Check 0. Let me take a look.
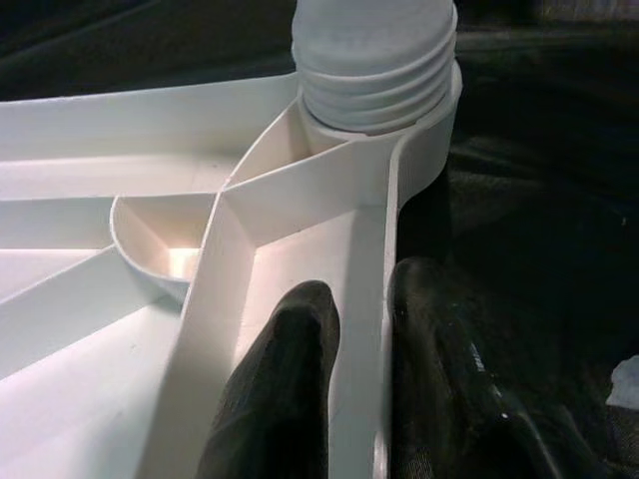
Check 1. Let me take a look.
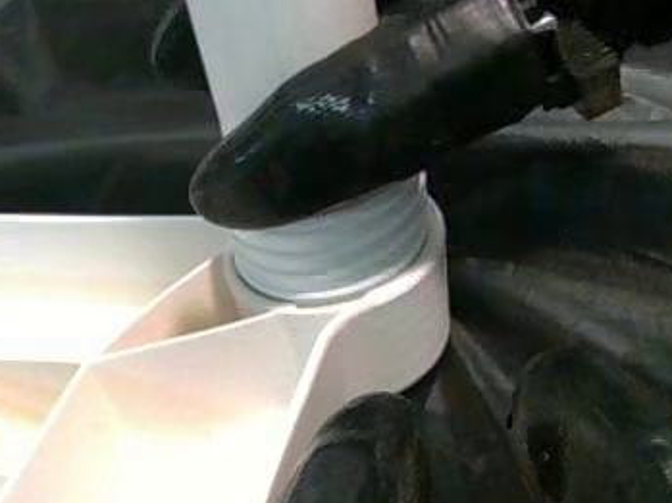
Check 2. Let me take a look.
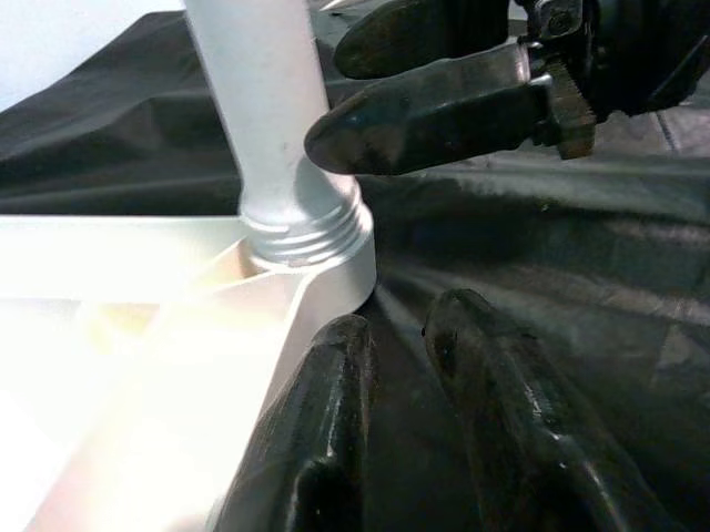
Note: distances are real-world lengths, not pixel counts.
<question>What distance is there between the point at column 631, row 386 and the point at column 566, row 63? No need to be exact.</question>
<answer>That's roughly 11cm.</answer>
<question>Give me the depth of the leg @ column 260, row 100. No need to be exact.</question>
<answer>That's 14cm.</answer>
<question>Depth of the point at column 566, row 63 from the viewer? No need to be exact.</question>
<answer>Around 12cm.</answer>
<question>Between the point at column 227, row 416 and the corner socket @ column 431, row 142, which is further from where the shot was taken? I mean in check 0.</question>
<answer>The corner socket @ column 431, row 142.</answer>
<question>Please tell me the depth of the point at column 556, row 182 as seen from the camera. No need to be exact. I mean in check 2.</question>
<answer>The camera is 23cm from the point at column 556, row 182.</answer>
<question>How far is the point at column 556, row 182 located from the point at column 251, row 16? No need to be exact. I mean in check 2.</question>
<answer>Straight line: 17cm.</answer>
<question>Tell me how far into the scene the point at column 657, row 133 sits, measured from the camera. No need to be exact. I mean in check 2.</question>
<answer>Estimated at 24cm.</answer>
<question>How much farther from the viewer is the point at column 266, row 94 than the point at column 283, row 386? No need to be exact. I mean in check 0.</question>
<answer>Just about 11cm.</answer>
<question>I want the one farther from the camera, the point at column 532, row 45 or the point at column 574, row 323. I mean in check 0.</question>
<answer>That would be the point at column 532, row 45.</answer>
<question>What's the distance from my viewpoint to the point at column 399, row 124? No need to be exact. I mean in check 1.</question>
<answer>It's about 14cm away.</answer>
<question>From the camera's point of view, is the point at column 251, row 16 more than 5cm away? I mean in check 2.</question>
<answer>Yes</answer>
